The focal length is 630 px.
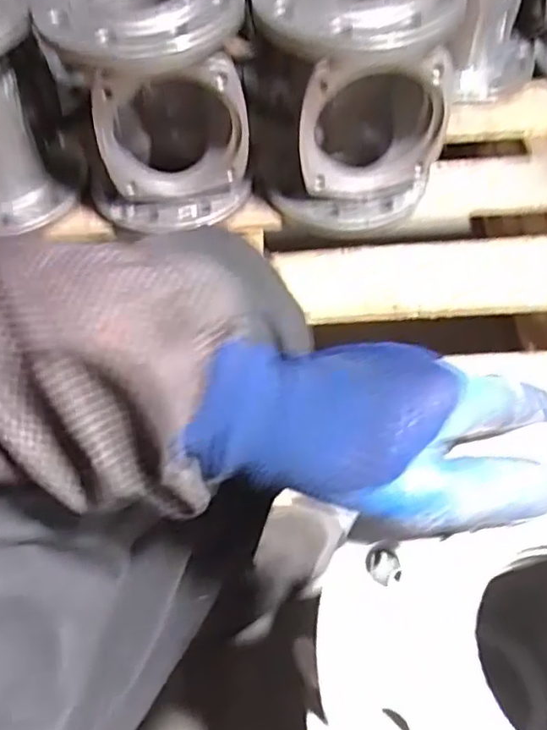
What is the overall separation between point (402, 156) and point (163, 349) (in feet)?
1.810

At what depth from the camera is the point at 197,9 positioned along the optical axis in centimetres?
56.9

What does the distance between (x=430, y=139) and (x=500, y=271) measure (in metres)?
0.159

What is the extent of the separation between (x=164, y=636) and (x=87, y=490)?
0.459ft

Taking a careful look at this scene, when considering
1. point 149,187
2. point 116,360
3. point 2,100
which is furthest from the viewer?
point 149,187

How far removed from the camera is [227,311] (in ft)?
0.773

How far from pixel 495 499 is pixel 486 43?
0.750 metres

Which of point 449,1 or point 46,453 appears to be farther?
point 449,1

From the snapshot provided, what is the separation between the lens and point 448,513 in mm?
237

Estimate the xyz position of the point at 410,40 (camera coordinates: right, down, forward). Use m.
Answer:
(0.118, -0.279, 0.552)

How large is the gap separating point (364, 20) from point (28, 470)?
1.596ft

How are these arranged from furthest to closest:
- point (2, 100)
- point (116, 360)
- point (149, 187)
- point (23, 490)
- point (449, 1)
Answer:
point (149, 187), point (2, 100), point (449, 1), point (23, 490), point (116, 360)

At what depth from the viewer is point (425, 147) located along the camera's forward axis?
67.9 cm

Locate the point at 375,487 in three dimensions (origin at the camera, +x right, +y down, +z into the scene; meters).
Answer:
(0.037, 0.045, 0.230)

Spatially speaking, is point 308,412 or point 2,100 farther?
point 2,100

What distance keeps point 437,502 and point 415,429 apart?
0.029 metres

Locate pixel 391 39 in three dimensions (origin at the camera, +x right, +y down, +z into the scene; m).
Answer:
(0.100, -0.277, 0.546)

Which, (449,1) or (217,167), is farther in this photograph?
(217,167)

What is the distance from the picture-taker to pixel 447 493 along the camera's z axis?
234mm

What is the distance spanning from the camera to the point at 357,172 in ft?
2.313

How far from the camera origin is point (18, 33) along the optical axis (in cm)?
57.2

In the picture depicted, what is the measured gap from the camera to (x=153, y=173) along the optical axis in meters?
0.692

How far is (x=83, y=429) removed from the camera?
0.232 meters
